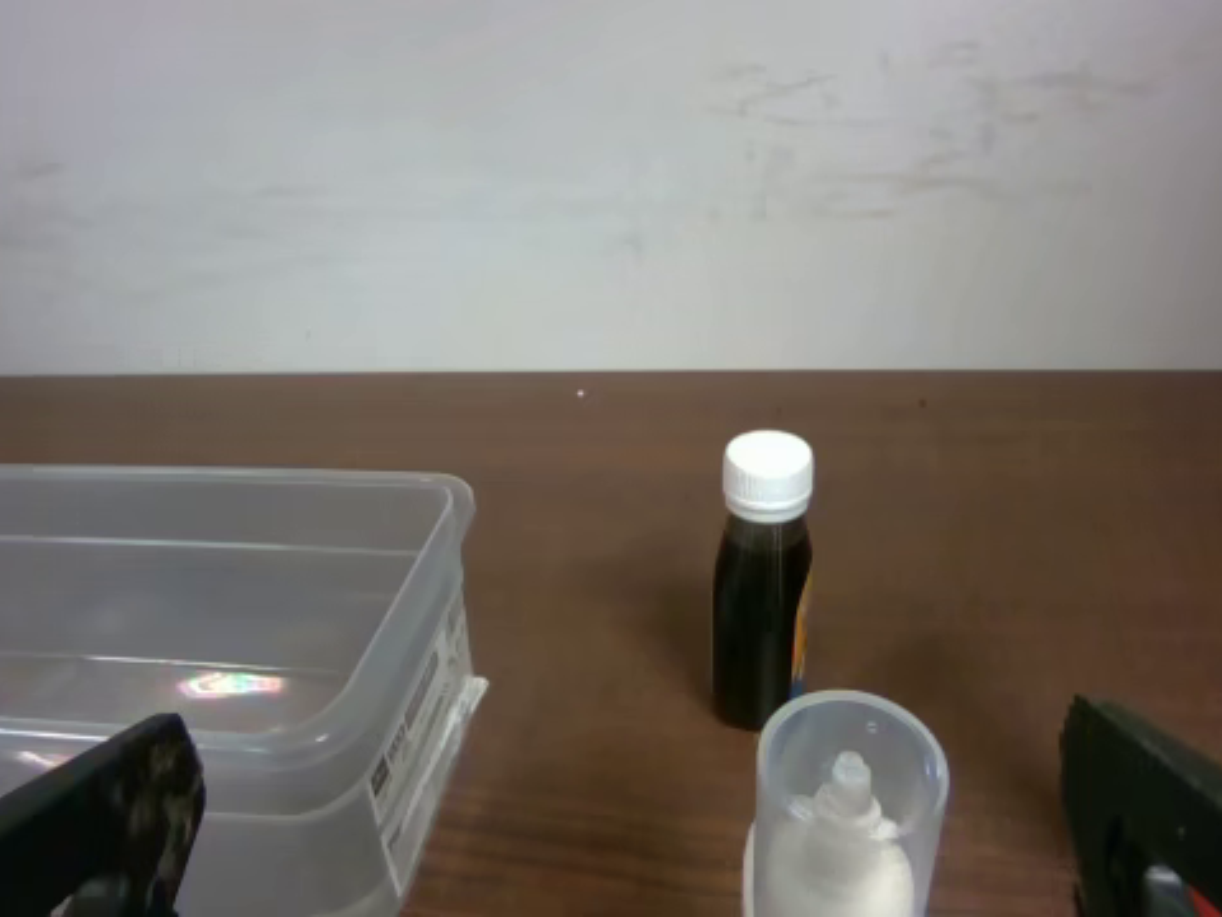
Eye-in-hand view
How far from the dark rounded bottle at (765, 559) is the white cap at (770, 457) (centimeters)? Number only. 3.6
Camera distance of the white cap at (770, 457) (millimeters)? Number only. 281
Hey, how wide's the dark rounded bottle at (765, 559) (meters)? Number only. 0.033
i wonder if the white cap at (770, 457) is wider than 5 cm nope
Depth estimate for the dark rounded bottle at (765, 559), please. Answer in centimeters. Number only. 28.6
